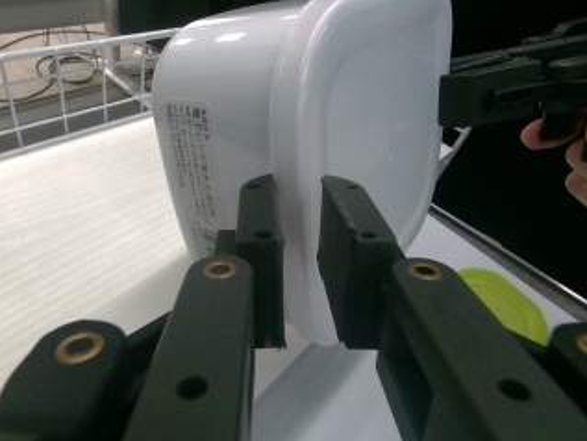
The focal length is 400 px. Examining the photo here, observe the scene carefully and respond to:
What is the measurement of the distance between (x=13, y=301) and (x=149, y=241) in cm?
13.6

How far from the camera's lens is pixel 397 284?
0.07m

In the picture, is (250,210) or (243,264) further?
(250,210)

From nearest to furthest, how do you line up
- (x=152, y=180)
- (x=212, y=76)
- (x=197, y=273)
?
(x=197, y=273), (x=212, y=76), (x=152, y=180)

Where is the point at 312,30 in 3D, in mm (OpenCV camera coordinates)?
(5, -54, 114)

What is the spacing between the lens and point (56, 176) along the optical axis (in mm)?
461

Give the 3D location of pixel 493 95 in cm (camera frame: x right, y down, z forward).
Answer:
(9.1, -5.7, 18.8)

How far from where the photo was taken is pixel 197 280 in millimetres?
72

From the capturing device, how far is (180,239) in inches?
17.33

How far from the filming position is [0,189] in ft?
1.40

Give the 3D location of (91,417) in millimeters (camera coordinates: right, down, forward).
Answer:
(-25, 25, 49)

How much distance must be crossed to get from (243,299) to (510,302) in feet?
1.45

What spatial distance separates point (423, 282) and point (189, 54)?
0.14 m

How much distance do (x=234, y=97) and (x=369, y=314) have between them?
0.10 metres

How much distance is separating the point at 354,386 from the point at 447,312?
350 millimetres

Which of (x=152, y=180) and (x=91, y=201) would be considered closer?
(x=91, y=201)

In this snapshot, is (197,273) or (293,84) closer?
(197,273)

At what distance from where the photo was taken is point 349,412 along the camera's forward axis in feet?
1.20

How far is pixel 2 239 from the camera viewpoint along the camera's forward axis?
386 millimetres

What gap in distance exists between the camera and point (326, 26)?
0.380ft

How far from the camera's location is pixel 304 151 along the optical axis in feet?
0.40

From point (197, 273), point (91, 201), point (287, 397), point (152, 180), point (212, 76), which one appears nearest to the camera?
point (197, 273)

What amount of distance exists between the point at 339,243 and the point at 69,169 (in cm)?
48.1
